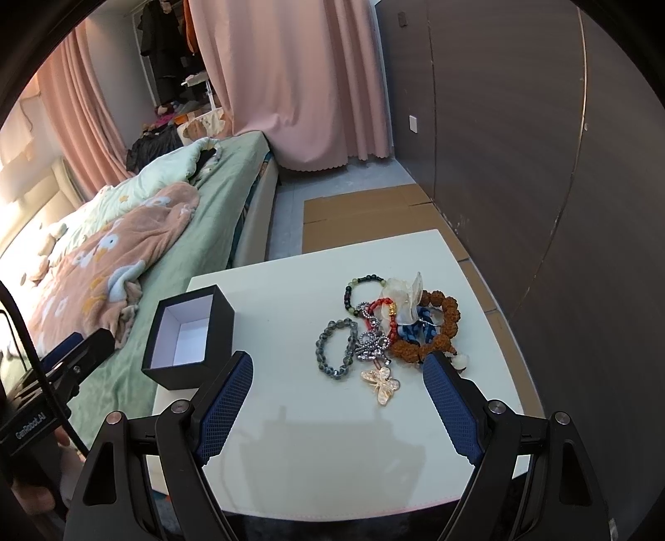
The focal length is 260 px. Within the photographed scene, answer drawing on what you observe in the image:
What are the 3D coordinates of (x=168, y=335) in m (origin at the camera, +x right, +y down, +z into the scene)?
(-0.241, 0.070, 0.307)

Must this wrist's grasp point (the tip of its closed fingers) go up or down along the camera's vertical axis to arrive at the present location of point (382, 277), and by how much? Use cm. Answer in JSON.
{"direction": "up", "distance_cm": 5.0}

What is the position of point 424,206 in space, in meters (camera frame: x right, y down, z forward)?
(0.448, -0.407, 1.203)

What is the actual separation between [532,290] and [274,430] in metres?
0.706

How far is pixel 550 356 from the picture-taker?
48.2cm

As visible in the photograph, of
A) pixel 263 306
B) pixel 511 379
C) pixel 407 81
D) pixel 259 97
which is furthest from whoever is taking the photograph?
pixel 259 97

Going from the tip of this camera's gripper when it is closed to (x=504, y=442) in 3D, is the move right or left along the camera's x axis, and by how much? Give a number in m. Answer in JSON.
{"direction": "right", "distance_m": 0.047}

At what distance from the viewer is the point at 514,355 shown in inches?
24.78

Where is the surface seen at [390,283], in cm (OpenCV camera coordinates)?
(6.2, -0.4, 29.3)

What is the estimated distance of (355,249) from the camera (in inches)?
15.49

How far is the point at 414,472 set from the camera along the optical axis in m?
0.182

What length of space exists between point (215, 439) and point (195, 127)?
1948 mm

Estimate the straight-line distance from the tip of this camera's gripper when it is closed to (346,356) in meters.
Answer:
0.149

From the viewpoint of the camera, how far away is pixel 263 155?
1170mm

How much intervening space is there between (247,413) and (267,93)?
1.646 meters

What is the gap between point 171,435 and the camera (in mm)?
54

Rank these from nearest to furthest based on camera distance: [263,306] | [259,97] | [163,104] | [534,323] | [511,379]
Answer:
[511,379]
[263,306]
[534,323]
[259,97]
[163,104]

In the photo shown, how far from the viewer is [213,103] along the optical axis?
1.289m

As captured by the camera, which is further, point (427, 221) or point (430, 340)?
point (427, 221)

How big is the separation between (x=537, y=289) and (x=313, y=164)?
1.408 meters

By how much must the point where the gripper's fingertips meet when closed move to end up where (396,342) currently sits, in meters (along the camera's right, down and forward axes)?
(0.062, 0.022, 0.132)

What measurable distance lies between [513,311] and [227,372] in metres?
0.840

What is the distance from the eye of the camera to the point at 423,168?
120.0 centimetres

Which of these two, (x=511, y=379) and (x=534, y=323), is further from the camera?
(x=534, y=323)

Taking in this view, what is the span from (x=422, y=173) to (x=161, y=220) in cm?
124.5

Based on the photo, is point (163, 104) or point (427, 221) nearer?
point (427, 221)

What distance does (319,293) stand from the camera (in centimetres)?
34.8
